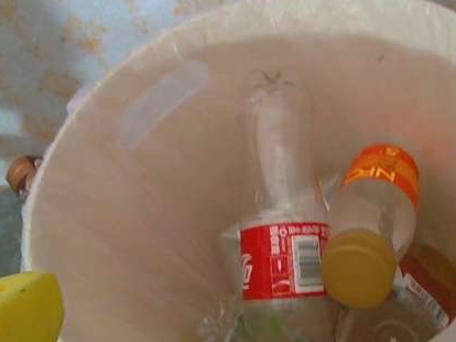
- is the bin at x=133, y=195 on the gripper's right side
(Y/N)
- N
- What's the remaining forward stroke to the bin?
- ~17.4 cm
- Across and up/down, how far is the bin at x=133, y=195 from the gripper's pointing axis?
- 9.6 cm left; 9.6 cm down
